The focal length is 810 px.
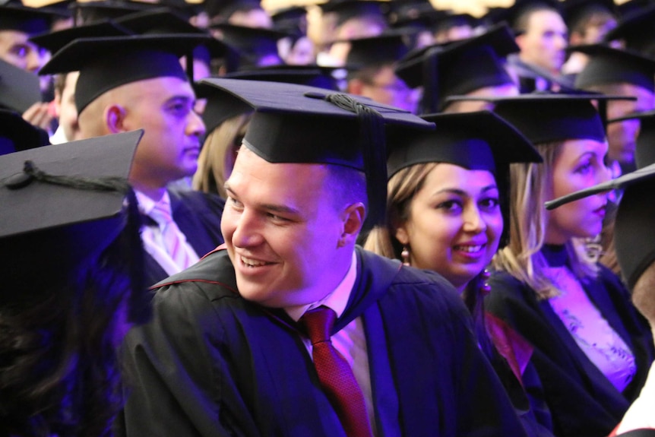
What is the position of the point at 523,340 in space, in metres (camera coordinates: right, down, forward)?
(0.68, 0.42, 2.79)

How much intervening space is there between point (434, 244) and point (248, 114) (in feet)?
4.63

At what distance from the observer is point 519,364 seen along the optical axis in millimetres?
2732

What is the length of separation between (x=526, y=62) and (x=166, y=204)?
12.2 feet

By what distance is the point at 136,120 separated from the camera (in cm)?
311

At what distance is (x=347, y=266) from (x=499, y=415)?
22.5 inches

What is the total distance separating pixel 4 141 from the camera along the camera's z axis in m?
2.39

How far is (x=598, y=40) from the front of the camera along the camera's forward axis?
7660 mm

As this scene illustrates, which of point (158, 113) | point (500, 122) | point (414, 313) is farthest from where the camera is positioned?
point (158, 113)

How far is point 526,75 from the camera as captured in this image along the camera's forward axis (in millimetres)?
5855

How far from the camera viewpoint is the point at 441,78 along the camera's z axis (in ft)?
15.0

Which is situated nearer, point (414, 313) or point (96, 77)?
point (414, 313)

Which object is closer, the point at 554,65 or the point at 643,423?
the point at 643,423

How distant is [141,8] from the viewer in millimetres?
5133

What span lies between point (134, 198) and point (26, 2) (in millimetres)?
8487

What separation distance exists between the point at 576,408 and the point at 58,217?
2.02m

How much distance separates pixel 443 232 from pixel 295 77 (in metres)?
1.84

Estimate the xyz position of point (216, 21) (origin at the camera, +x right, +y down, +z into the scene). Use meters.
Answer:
(-0.99, -1.75, 7.15)

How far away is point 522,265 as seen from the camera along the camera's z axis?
2891mm

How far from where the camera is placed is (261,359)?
72.8 inches

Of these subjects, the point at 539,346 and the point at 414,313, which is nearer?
the point at 414,313

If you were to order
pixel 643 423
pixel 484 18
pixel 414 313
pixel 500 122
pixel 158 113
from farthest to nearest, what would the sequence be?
pixel 484 18 > pixel 158 113 > pixel 500 122 > pixel 414 313 > pixel 643 423

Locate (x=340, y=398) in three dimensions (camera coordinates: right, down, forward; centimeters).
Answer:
(3, 42, 189)
